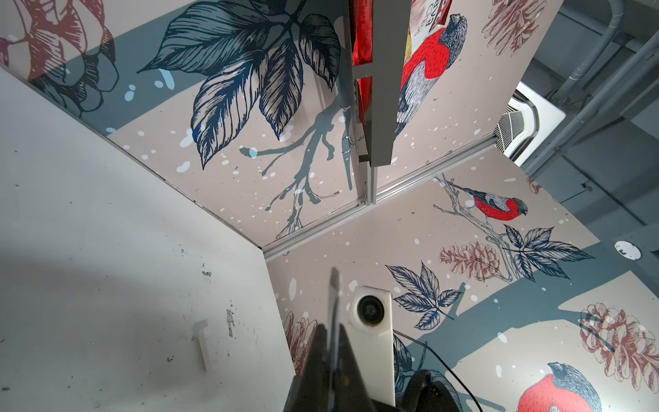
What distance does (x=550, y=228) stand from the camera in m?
0.712

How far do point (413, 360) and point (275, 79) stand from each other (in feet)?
2.396

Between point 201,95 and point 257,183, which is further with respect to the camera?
point 257,183

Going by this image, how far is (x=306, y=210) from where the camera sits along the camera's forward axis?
768 millimetres

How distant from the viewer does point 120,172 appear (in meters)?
0.314

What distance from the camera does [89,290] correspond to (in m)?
0.216

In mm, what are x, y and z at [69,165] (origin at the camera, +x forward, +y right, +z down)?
(248, -278, -35)

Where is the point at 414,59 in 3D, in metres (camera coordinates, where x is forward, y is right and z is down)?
(0.489, 0.183, -0.279)

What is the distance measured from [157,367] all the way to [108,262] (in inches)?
4.62

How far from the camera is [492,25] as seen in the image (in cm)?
50.6

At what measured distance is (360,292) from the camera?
0.203 m

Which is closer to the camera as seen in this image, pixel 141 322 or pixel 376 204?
pixel 141 322

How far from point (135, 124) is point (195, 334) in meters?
0.305

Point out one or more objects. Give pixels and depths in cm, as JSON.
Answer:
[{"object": "white clip", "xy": [205, 344], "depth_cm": 33.2}]

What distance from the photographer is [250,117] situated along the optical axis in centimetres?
43.7

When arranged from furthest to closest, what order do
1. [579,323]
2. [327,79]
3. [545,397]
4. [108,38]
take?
[579,323] → [545,397] → [327,79] → [108,38]

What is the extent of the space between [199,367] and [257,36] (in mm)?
439

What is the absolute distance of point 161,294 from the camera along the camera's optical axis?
29.7 cm
